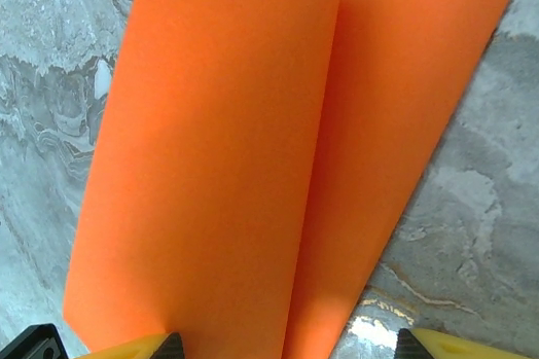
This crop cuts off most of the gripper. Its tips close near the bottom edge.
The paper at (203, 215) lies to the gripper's left.
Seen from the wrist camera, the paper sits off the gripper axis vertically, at 3.2 centimeters up.
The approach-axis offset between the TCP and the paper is 0.7 centimeters.
